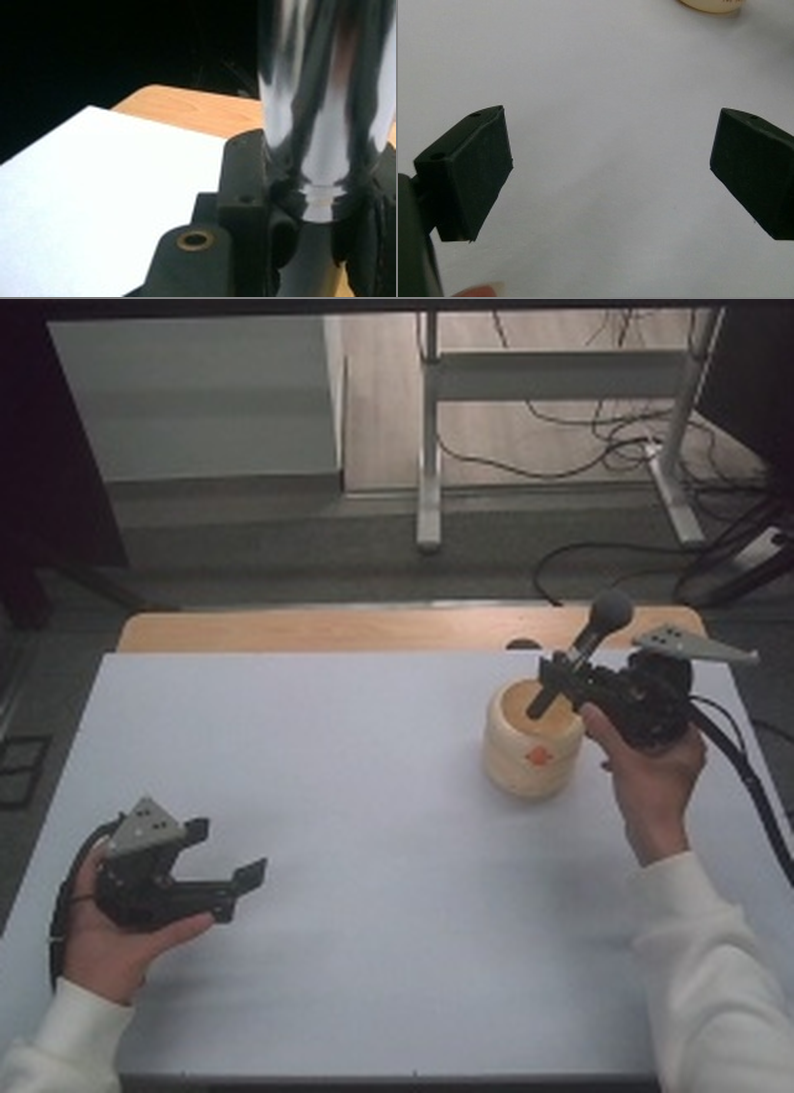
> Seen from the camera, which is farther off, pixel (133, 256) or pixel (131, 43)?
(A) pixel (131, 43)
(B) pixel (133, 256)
(A)
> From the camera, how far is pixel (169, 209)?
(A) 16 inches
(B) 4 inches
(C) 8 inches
(A)
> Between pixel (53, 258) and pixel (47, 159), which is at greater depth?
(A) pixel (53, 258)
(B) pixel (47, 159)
(B)
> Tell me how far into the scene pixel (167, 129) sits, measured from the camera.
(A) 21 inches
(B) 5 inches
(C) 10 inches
(A)
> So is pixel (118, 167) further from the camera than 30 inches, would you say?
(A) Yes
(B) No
(B)
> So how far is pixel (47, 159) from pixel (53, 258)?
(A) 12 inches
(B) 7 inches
(B)
